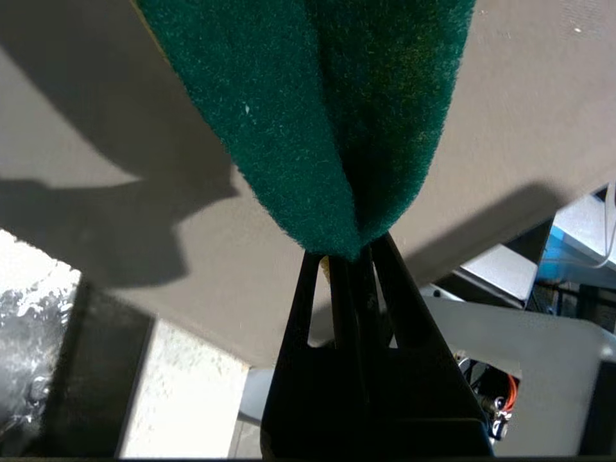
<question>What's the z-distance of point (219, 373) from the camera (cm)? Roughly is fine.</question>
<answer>About 37 centimeters</answer>
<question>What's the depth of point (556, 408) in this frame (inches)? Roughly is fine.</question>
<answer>About 10 inches</answer>
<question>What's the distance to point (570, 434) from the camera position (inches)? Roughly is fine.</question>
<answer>About 10 inches</answer>
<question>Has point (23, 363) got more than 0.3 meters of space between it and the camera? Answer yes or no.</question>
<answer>Yes</answer>
